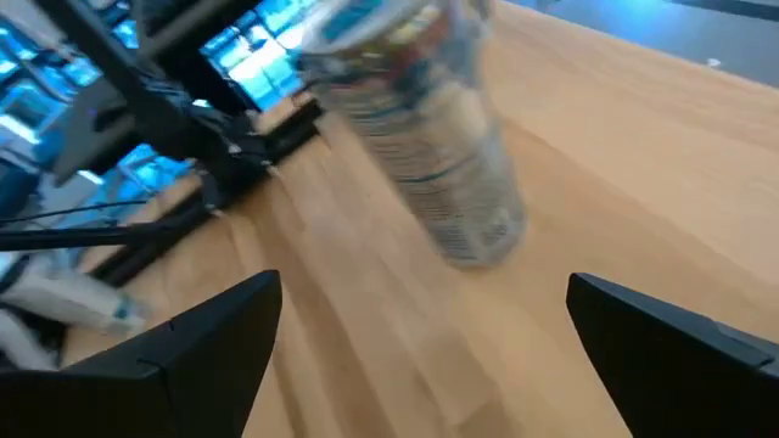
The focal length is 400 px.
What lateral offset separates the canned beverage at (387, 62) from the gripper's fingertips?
13 mm to the left.
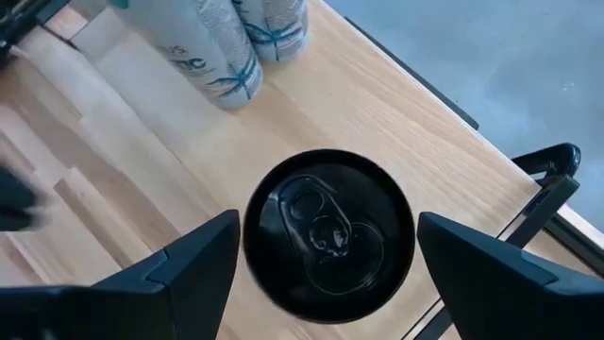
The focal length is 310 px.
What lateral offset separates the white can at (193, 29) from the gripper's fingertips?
72 mm to the left.
